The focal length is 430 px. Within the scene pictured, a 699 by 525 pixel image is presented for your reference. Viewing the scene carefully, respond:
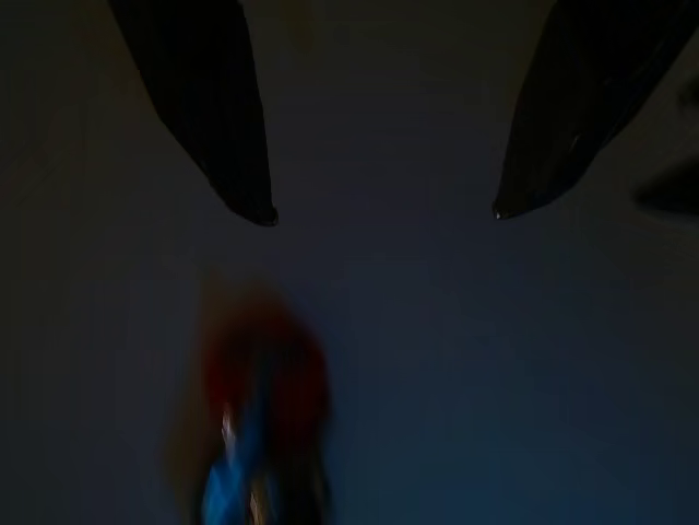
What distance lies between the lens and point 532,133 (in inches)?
3.43

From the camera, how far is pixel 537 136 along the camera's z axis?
8.5 centimetres

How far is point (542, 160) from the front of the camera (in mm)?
85

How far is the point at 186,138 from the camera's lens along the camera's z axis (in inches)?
3.09

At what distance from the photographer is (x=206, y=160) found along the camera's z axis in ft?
0.27

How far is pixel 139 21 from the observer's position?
61 millimetres

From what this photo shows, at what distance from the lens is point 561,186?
8.6 centimetres

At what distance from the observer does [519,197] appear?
96mm

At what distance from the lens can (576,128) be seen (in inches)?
2.95
